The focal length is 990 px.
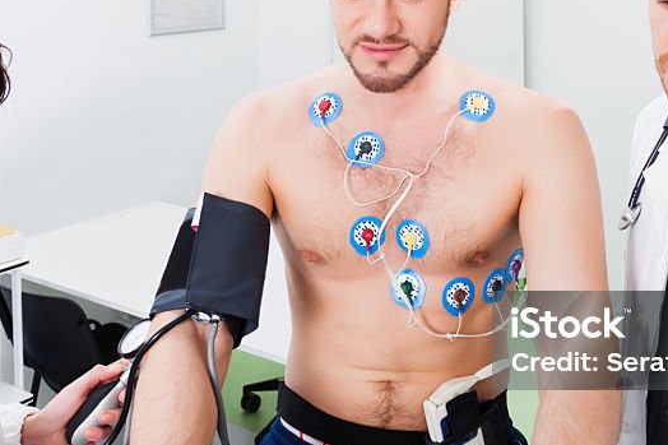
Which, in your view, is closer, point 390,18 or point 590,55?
point 390,18

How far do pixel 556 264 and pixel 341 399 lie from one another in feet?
1.37

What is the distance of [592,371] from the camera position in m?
1.26

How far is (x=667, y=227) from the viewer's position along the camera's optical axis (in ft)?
4.57

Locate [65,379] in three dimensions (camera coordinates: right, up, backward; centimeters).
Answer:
(-83, -48, -309)

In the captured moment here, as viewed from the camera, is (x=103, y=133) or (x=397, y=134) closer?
(x=397, y=134)

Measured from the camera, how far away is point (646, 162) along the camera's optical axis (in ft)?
4.87

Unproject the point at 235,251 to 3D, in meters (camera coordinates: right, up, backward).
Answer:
(-0.13, -0.04, -1.32)

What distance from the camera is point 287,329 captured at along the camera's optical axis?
109 inches

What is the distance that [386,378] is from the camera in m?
1.51

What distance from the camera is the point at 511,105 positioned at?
1.47 metres

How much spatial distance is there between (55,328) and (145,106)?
152 cm

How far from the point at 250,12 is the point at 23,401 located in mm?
2393

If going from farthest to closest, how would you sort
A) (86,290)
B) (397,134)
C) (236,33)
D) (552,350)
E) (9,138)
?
(236,33) > (9,138) > (86,290) > (397,134) > (552,350)

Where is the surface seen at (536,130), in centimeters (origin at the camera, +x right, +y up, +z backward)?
(29, 13, -142)

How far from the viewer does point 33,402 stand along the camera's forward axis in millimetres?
3130

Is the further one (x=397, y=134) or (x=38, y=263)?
(x=38, y=263)

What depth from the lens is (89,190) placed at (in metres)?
4.07

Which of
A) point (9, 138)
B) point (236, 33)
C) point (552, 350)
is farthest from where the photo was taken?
point (236, 33)

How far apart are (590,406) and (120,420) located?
0.63 metres

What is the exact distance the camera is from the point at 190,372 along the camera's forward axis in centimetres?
126

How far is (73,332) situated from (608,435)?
2043 mm

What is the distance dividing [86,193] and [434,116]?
111 inches
